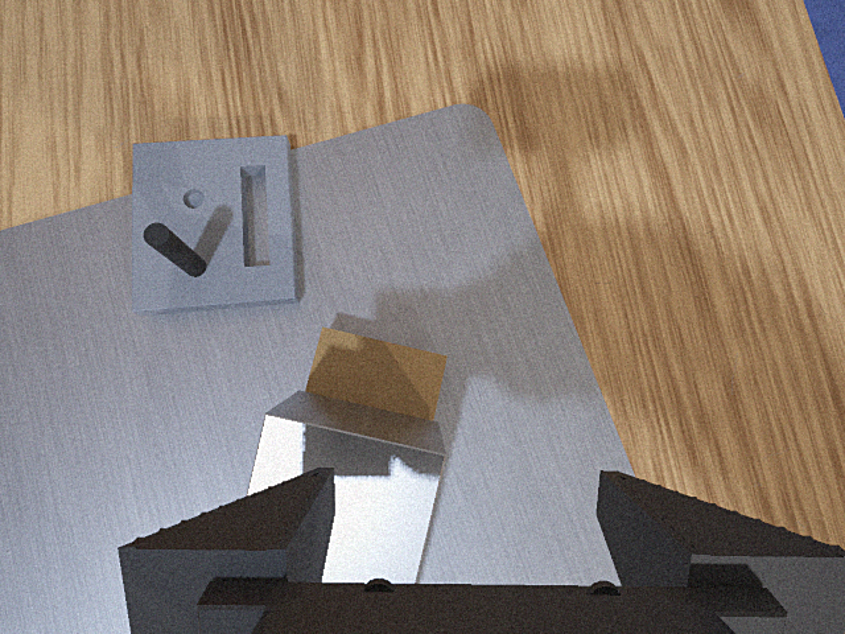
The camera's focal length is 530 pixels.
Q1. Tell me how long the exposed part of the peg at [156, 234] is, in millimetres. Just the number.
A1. 39

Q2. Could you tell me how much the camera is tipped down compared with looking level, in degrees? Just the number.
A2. 78

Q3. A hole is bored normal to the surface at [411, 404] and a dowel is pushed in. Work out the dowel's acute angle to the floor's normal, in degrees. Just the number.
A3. 0

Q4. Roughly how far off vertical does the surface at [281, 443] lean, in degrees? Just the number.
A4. 78

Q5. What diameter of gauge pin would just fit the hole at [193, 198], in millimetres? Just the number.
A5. 9

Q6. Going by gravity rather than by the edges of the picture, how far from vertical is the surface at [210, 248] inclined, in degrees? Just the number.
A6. 90

